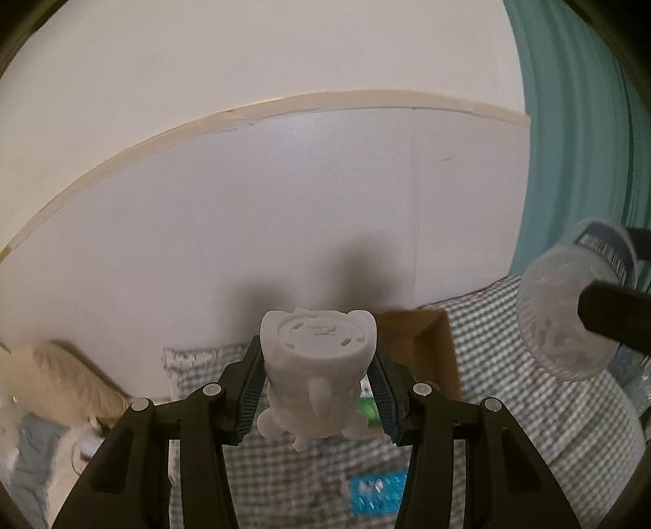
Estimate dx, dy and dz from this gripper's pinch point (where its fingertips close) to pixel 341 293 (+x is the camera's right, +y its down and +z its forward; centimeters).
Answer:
(4.9, -0.2, 35.8)

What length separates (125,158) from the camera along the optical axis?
274mm

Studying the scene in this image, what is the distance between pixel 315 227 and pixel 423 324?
10.20 inches

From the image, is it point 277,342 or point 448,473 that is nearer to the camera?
point 448,473

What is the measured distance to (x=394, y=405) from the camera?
7.0 centimetres

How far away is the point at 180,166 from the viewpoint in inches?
12.16

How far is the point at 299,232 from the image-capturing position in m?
0.406

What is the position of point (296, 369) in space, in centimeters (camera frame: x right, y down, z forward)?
(-0.8, 3.5, 9.0)

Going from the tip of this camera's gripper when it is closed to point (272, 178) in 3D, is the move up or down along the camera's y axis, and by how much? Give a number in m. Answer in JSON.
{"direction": "up", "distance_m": 0.181}

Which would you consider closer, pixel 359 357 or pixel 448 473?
pixel 448 473

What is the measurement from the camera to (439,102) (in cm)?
31.1

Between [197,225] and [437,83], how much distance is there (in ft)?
1.545

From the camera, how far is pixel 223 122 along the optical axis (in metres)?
0.289

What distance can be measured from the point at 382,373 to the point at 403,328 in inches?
14.80

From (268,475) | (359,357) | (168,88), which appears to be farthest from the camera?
(268,475)

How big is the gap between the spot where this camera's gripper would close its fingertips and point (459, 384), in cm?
30.4

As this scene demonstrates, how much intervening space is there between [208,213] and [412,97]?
0.380m

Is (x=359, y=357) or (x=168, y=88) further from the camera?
(x=168, y=88)

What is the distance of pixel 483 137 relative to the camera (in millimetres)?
350

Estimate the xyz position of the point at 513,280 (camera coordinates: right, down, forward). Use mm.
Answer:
(522, 9, 517)

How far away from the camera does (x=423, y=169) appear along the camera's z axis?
0.377 m

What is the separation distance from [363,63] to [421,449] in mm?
427

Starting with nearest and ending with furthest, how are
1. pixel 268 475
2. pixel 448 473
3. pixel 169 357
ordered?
1. pixel 448 473
2. pixel 268 475
3. pixel 169 357

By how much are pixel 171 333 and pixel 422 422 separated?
0.543m

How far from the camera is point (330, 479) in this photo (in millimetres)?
297

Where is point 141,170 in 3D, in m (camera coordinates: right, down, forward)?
(-0.273, -0.166, 0.294)

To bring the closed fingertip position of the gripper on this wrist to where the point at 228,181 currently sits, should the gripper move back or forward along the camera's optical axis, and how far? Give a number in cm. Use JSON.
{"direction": "forward", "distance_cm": 20.9}
